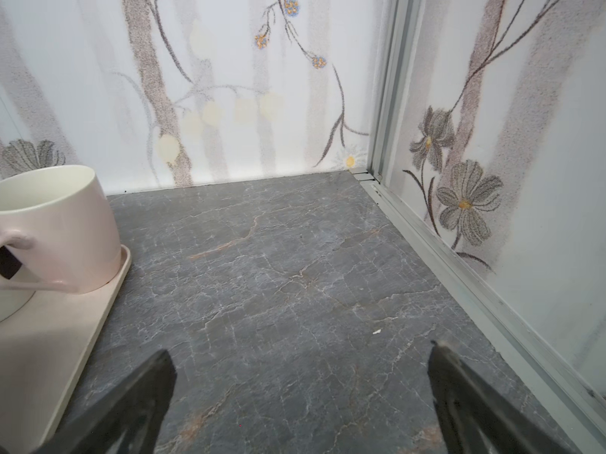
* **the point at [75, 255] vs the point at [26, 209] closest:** The point at [26, 209]
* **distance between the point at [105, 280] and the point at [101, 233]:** 2.1 inches
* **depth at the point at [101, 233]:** 9.5 inches
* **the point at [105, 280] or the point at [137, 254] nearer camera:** The point at [105, 280]
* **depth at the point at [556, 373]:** 9.0 inches
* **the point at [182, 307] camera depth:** 9.9 inches
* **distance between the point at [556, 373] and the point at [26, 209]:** 17.7 inches
